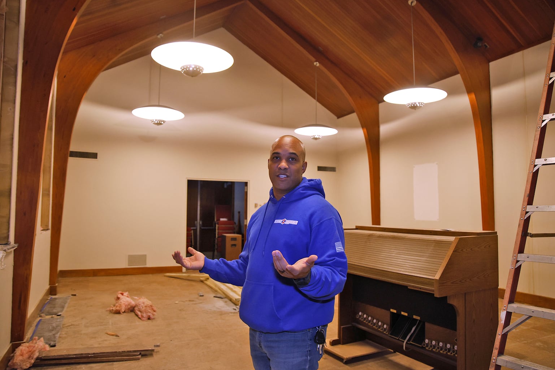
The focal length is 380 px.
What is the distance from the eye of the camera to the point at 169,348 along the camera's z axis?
4.13 meters

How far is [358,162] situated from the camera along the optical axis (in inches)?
396

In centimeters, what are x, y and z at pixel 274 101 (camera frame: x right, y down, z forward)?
(-8, -223, 1008)

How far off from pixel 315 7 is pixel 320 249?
6464 mm

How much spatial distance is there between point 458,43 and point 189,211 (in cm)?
970

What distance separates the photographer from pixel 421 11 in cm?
582

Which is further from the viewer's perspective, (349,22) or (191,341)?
(349,22)

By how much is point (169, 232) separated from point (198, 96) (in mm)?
3407

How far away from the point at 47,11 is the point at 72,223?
5.67 metres

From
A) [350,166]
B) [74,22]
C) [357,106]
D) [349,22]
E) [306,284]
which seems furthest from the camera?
[350,166]

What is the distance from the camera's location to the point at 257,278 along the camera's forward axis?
5.52 ft

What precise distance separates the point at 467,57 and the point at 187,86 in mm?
6063

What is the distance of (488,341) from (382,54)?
5887mm

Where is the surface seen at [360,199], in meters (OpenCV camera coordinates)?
(2.20, 0.40, 9.96)

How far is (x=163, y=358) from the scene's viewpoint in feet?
12.7

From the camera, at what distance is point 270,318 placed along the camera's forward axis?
160cm

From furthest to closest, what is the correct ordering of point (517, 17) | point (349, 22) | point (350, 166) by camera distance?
1. point (350, 166)
2. point (349, 22)
3. point (517, 17)

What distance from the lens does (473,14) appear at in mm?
5914

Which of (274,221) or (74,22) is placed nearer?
(274,221)

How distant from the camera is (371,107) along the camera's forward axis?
9.05 m

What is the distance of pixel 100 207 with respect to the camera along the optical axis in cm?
844

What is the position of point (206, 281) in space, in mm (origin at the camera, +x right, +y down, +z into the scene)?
(-1503, 2033, 7951)

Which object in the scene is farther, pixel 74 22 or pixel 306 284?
pixel 74 22
